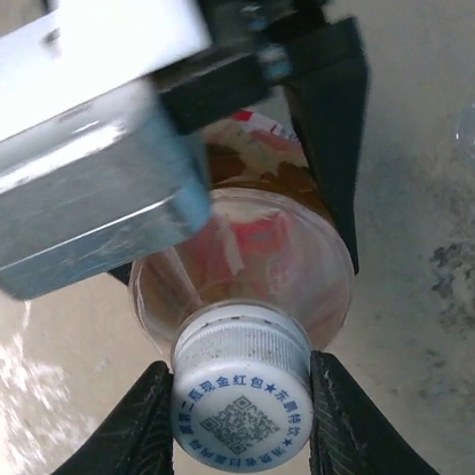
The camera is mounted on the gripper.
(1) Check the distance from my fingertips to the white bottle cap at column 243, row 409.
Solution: roughly 10 millimetres
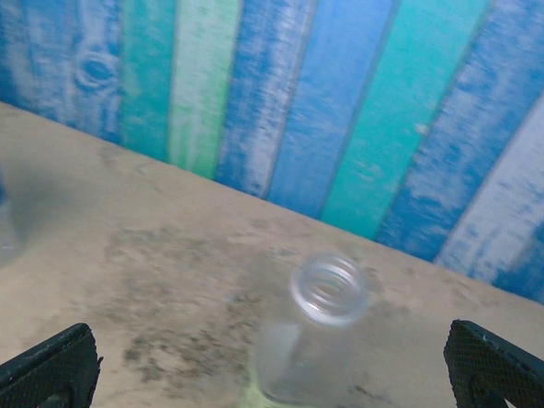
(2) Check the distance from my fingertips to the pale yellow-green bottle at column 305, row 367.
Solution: roughly 116 millimetres
